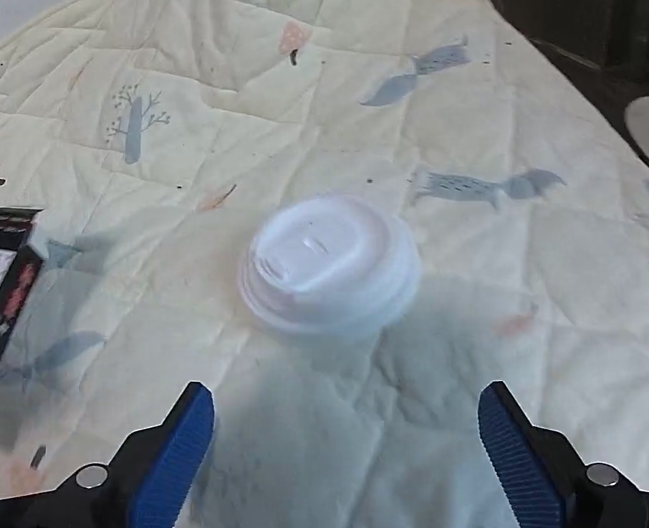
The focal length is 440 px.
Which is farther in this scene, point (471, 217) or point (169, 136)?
point (169, 136)

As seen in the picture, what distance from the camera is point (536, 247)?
214 mm

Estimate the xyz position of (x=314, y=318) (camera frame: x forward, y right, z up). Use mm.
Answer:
(196, -4, -24)

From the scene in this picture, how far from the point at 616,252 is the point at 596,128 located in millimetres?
97

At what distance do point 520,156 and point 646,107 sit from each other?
0.538ft

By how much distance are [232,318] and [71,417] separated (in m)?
0.10

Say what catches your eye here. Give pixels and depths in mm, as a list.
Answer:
- lid (328, 277): 201 mm

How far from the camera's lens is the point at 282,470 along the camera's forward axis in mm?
160

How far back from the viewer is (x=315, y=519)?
0.474 ft

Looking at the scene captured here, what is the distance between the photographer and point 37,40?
27.5 cm

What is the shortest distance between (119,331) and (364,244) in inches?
5.43

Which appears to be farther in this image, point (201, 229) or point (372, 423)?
point (201, 229)

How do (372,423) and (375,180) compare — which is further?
(375,180)

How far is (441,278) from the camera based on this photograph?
0.21 m

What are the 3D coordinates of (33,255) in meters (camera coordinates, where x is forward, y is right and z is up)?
(0.180, -0.141, 0.005)

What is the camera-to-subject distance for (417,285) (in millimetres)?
212

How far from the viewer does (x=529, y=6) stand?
1.435 feet

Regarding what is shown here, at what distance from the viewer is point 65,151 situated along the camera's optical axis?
29.4cm
